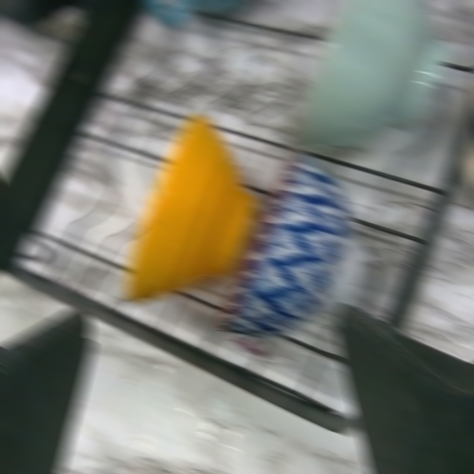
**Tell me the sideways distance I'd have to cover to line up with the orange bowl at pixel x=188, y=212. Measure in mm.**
15 millimetres left.

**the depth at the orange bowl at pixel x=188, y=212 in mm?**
221 millimetres.

